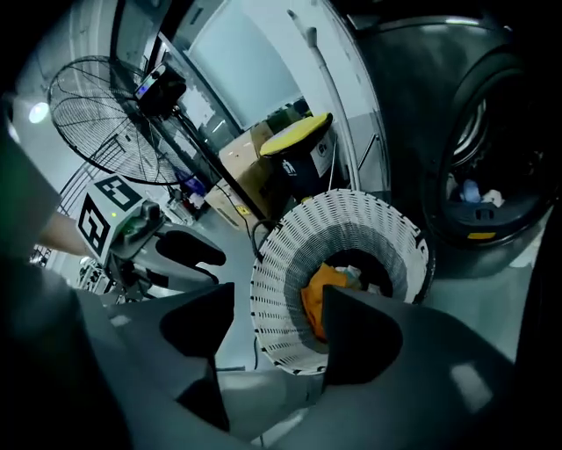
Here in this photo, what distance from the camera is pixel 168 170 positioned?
212.6 centimetres

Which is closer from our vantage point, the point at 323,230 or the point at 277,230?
the point at 277,230

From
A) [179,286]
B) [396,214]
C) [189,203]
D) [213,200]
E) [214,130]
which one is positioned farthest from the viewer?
[189,203]

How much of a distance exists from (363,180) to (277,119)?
4.030 feet

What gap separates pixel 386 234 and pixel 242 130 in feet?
5.49

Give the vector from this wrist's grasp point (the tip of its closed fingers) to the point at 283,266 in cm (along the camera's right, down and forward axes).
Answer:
(2.1, 9.8, 32.5)

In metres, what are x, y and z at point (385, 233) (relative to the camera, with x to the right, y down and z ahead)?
(0.292, 0.032, 0.310)

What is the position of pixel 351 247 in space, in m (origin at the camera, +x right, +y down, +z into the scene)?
(0.294, 0.104, 0.495)

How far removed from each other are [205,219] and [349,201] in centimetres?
234.1

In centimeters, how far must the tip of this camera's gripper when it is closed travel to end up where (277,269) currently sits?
32.6

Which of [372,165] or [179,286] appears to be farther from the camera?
[372,165]

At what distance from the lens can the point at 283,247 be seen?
43.3 cm

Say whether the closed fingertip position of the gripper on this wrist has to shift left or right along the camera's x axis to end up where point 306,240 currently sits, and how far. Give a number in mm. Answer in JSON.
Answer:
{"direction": "right", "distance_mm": 106}

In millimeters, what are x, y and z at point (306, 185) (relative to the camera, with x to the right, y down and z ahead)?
(175, -237, 834)

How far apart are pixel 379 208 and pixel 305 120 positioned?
72.3 cm

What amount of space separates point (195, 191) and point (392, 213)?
2947 mm

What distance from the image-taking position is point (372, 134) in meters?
0.50

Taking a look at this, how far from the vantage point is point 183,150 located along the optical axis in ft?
6.70

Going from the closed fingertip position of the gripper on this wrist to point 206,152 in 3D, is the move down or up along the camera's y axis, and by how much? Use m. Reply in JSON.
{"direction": "up", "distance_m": 0.344}

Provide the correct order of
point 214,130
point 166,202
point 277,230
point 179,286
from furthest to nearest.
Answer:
point 166,202 → point 214,130 → point 277,230 → point 179,286

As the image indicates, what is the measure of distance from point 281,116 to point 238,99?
506mm

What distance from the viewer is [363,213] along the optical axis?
1.179 ft

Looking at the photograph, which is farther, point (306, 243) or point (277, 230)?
point (306, 243)

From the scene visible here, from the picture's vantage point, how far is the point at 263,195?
3.304 ft

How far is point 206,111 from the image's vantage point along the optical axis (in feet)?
4.03

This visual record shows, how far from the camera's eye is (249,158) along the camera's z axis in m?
0.97

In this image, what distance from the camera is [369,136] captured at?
0.53m
